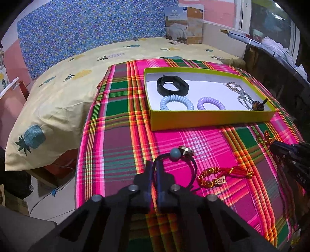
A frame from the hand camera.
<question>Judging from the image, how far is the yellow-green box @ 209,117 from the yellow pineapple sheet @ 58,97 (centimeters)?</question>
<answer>~51.9 centimeters</answer>
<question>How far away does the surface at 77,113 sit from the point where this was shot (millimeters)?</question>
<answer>~354 millimeters</answer>
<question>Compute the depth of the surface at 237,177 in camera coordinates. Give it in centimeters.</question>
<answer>~11.3 centimeters</answer>
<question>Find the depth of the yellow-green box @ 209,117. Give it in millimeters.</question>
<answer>~145 millimeters</answer>
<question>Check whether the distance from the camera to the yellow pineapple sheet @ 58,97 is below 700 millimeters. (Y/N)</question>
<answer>Y</answer>
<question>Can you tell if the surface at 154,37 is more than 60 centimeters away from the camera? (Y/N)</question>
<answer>Y</answer>
